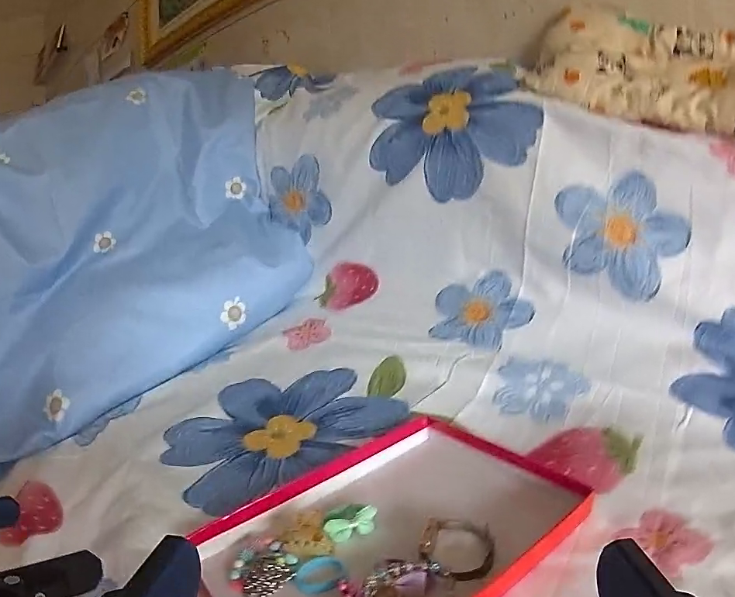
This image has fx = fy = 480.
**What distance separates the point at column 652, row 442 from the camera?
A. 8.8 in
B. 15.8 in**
B

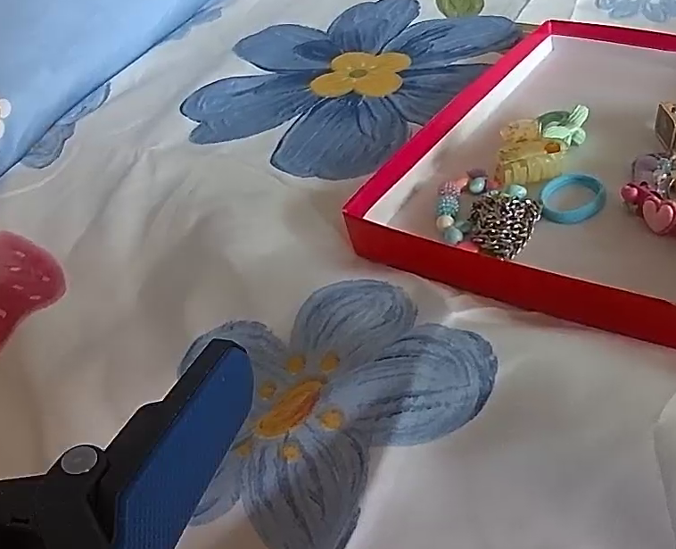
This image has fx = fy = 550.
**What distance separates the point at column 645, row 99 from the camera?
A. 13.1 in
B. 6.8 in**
A

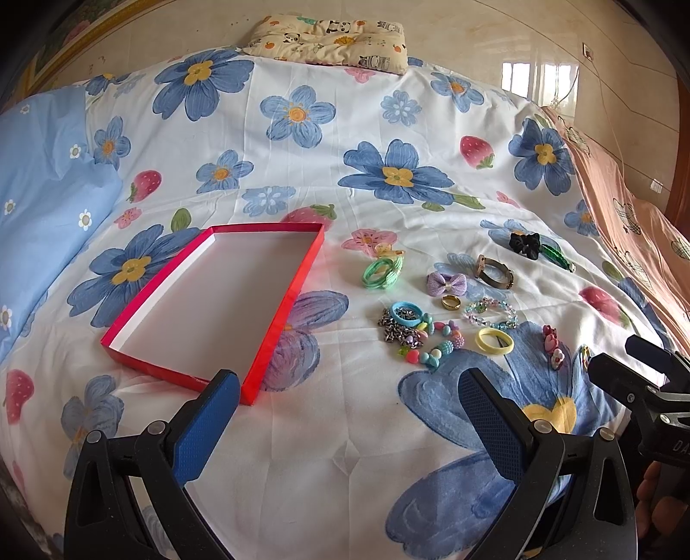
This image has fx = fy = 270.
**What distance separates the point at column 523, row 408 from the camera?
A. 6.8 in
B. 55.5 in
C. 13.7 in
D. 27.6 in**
A

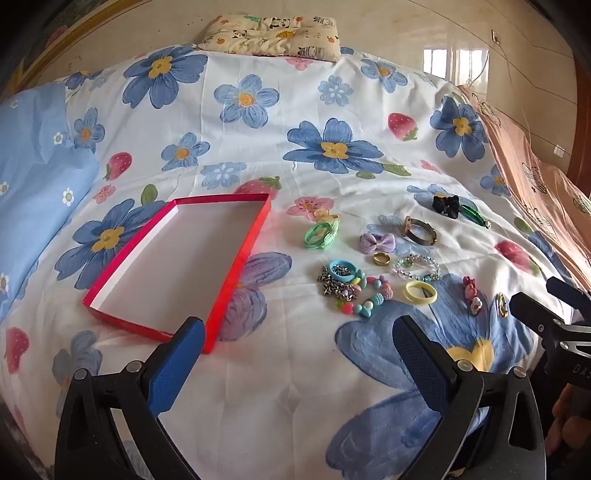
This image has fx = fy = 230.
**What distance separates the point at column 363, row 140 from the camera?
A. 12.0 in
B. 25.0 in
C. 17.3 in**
B

